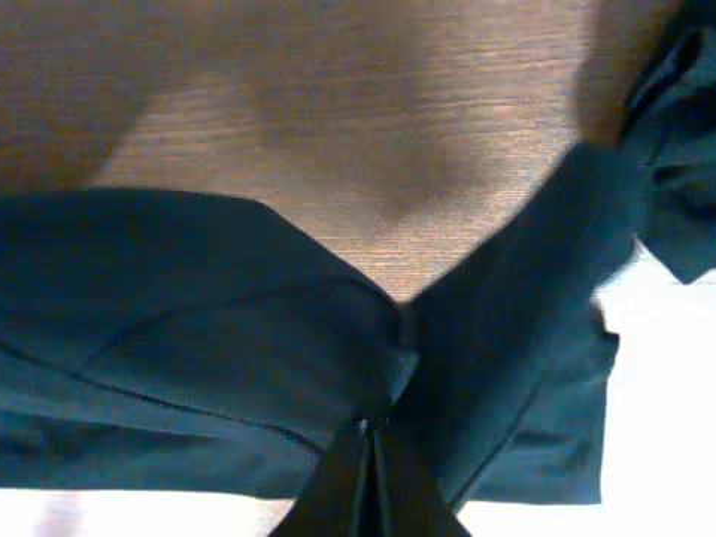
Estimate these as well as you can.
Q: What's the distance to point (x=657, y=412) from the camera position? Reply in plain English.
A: It's about 0.274 m away.
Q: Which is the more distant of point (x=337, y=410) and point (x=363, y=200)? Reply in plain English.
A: Point (x=363, y=200) sits farther back.
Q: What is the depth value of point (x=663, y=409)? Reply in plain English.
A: The depth is 0.273 m.
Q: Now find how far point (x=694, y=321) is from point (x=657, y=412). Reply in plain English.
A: The distance is about 0.059 m.
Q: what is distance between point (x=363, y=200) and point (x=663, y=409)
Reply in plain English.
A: It's about 0.210 m.
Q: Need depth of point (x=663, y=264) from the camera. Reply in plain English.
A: That's 0.239 m.
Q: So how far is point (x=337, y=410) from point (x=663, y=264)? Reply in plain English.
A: I get 0.177 m.
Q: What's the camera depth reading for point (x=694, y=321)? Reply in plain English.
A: About 0.254 m from the camera.
